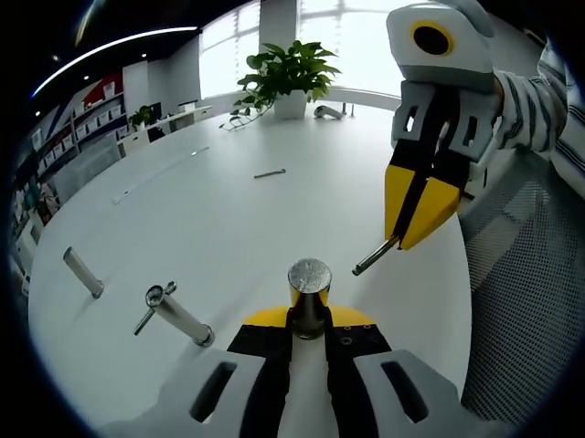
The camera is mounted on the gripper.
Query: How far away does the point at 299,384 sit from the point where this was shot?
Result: approx. 9.0 cm
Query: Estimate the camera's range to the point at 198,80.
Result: approx. 272.7 cm
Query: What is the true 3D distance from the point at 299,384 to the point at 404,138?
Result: approx. 17.6 cm
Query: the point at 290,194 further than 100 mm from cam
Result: yes
